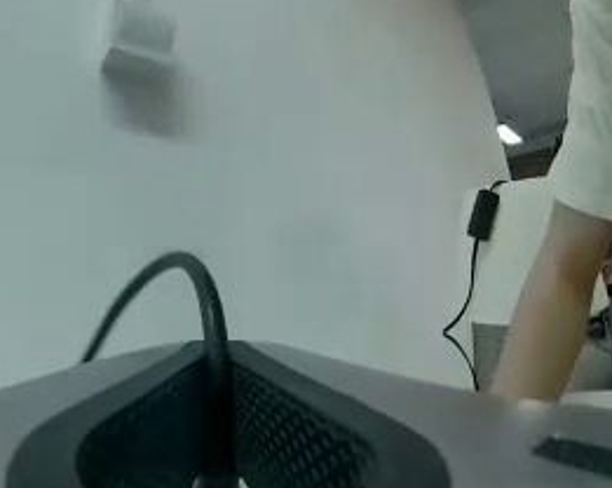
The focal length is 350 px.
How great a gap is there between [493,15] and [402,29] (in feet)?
6.424

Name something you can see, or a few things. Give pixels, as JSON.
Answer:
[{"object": "black cord", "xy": [214, 341]}]

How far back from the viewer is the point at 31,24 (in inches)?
10.22

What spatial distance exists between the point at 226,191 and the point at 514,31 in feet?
10.710

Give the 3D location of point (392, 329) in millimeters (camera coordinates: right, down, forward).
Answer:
(174, 172, 733)

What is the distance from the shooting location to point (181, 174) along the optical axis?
0.402 metres

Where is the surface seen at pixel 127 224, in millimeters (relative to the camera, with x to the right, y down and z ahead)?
(-189, -17, 349)

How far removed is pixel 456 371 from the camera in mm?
977

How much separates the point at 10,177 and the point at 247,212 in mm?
296

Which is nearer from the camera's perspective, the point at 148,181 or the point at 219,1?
the point at 148,181

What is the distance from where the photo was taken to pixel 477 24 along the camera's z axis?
7.859 feet

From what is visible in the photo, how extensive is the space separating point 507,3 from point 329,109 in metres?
2.537

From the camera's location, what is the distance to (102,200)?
1.073ft

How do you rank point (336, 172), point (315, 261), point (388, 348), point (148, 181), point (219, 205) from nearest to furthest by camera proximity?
1. point (148, 181)
2. point (219, 205)
3. point (315, 261)
4. point (336, 172)
5. point (388, 348)

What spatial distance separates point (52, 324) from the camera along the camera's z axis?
0.287 metres

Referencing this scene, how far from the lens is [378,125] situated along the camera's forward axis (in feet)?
2.571

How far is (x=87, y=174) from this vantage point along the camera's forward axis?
1.036 ft

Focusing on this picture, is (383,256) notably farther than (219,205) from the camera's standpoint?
Yes
